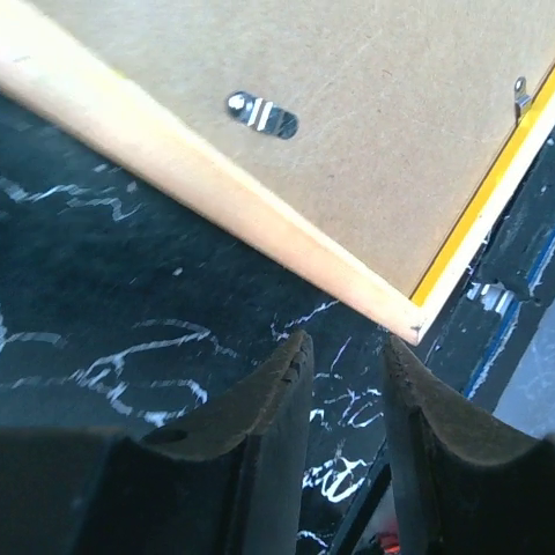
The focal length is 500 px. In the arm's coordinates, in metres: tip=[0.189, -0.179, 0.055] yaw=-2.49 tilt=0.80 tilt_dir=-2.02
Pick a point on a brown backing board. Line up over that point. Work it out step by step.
Brown backing board: pixel (391, 72)
Where the gripper would land: (265, 288)
Offset right in the image: about 0.047 m
Offset up in the image: about 0.067 m
Image right, in the arm's axes = (cos(yaw), sin(yaw)) = (cos(-2.49), sin(-2.49)) = (-0.795, -0.606)
Image up, in the arm's axes = (-sin(yaw), cos(yaw)) = (0.606, -0.795)
Move = offset right * image right + offset up * image up = 0.047 * (-0.795, -0.606) + 0.067 * (0.606, -0.795) = (0.003, -0.082) m
New position = tip + move = (0.189, -0.179) + (0.003, -0.082) = (0.192, -0.261) m
Distance to move = sqrt(0.003^2 + (-0.082)^2) = 0.082 m
Lined up to begin with (within 0.02 m)? 0.082 >= 0.02, so no
